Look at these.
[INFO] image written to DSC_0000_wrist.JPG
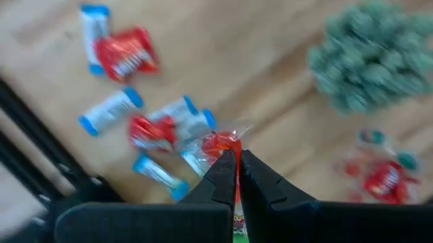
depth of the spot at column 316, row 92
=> 0.378 m
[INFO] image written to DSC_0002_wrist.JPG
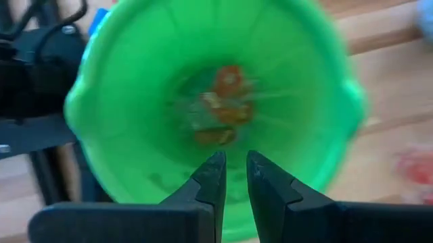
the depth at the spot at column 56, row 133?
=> 0.239 m
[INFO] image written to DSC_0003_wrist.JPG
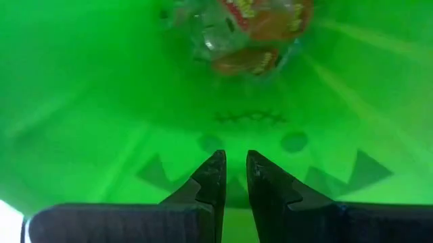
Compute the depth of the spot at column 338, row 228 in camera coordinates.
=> 0.040 m
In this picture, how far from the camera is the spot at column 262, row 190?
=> 0.079 m
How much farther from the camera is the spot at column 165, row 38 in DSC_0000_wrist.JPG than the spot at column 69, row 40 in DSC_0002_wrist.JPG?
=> 0.101 m
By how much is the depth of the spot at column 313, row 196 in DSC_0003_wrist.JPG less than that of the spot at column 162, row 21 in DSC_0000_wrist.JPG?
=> 0.268 m
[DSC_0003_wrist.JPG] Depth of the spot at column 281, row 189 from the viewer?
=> 0.067 m
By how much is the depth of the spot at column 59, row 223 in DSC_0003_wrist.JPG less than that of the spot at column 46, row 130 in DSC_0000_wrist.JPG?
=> 0.297 m
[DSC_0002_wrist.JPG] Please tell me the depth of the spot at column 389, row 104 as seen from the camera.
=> 0.270 m
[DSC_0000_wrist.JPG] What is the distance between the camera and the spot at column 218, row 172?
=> 0.079 m
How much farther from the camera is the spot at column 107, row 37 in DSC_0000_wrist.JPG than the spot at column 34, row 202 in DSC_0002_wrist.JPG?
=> 0.051 m
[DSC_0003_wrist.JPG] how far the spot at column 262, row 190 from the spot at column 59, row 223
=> 0.062 m
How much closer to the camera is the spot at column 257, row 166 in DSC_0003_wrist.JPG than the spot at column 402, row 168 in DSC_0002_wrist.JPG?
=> 0.193 m
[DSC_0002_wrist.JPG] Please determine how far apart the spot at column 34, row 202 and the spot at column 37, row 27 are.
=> 0.209 m
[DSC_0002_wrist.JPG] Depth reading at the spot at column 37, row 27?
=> 0.238 m
